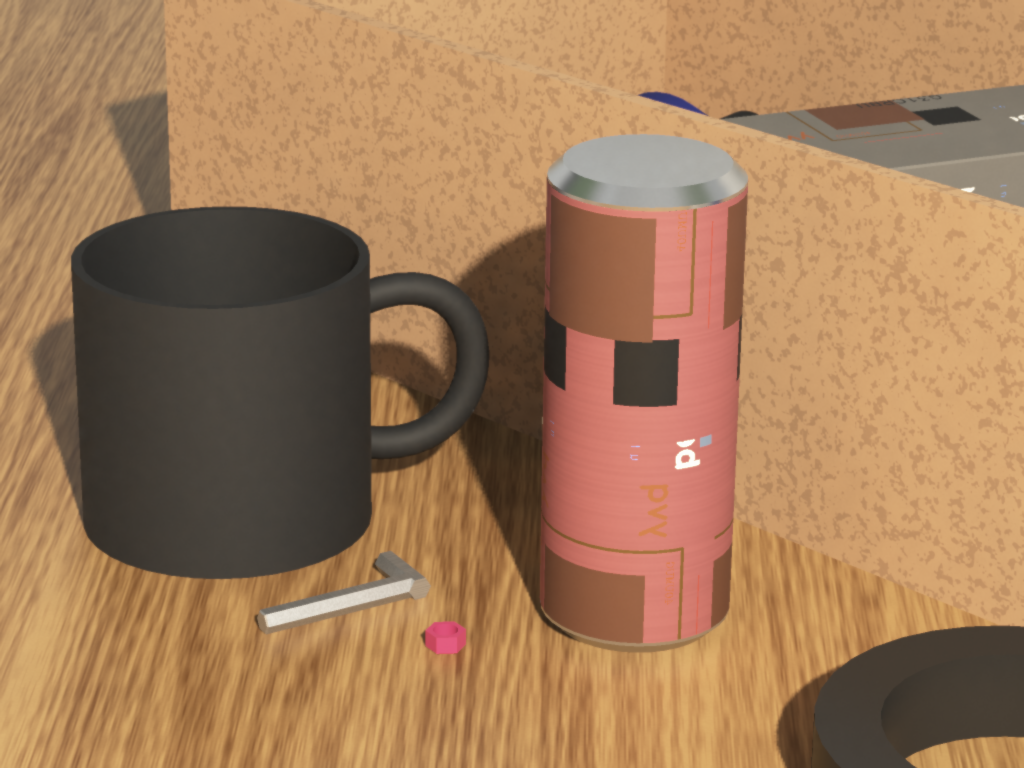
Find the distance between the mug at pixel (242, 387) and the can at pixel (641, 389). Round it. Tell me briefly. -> Roughly 12 centimetres.
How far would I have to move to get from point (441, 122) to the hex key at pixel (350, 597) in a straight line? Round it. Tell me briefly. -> Approximately 18 centimetres.
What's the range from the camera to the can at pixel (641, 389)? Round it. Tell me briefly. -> Maybe 78 centimetres.
